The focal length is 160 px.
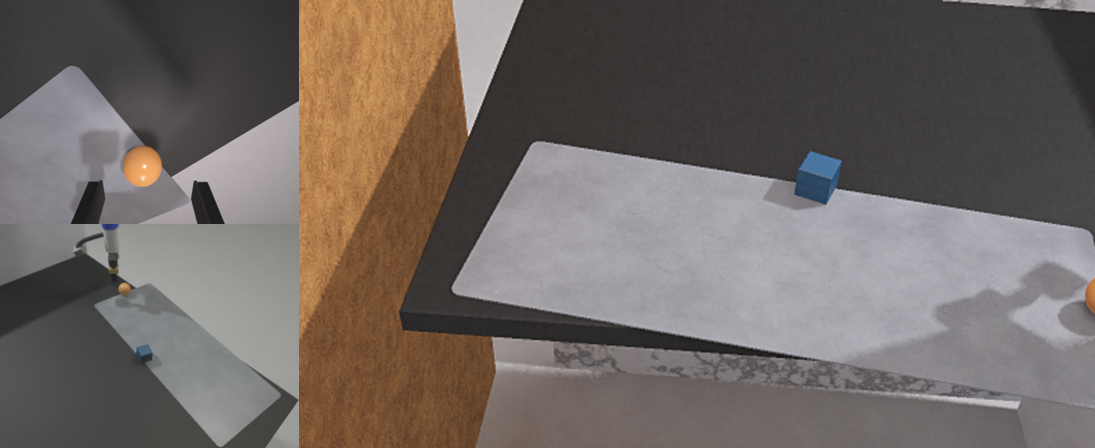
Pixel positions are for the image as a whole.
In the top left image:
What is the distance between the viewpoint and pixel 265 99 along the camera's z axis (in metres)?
0.169

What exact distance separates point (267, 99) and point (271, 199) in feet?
6.951

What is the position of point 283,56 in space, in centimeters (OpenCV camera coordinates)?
(12.5, -5.1, 15.0)

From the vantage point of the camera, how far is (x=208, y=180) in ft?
5.062

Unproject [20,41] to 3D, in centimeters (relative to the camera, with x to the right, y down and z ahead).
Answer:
(-11.3, -6.2, 14.2)

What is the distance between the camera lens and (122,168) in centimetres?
21.0

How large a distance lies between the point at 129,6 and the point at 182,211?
2035 mm

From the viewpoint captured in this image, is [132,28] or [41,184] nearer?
[132,28]

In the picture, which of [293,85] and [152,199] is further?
[152,199]

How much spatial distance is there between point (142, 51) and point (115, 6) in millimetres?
41

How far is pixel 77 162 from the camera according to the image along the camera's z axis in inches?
8.02

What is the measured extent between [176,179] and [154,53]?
1.569 meters

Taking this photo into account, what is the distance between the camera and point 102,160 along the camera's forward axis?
203mm

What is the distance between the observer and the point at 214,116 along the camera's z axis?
0.583 ft

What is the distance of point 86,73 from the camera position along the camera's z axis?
0.155m

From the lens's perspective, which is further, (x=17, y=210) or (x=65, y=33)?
(x=17, y=210)

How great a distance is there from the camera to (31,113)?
0.564 ft
